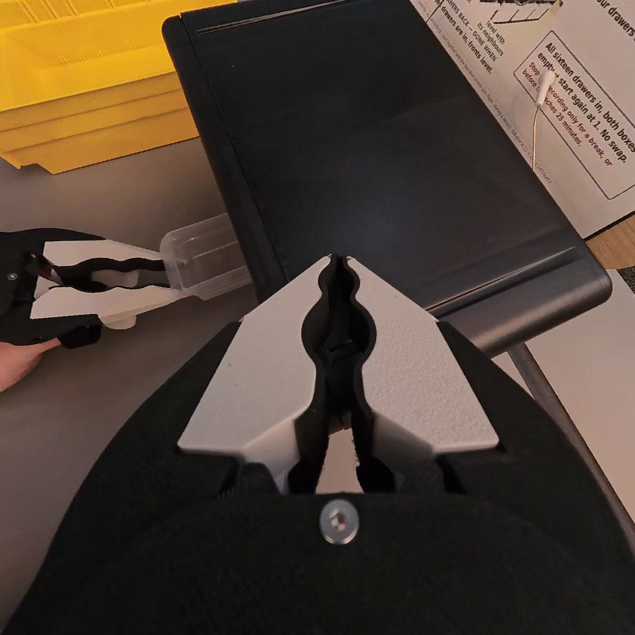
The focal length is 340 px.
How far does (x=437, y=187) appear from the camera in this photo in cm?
16.4

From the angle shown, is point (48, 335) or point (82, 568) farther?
point (48, 335)

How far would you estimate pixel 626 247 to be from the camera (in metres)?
0.213

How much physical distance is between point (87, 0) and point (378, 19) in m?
0.445

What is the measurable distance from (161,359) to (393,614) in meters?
0.362

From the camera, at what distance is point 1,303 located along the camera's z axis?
0.835 ft

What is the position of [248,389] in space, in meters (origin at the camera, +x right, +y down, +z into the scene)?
(-0.015, 0.016, 0.079)

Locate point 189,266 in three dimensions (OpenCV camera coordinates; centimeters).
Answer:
(-10.6, -4.5, 28.9)

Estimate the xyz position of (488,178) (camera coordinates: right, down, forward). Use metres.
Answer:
(0.091, -0.074, 0.165)

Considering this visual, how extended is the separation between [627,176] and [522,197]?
10.7 centimetres

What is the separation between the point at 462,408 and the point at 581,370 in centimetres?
38.0

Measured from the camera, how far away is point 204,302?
37.9 cm

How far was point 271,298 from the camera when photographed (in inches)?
4.17

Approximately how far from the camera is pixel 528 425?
0.067 meters

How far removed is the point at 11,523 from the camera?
1.092 ft

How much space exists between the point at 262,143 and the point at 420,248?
3.93 inches

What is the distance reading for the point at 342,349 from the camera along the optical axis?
0.146 metres

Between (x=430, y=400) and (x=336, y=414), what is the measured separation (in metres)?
0.074

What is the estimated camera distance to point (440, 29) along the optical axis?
10.80 inches
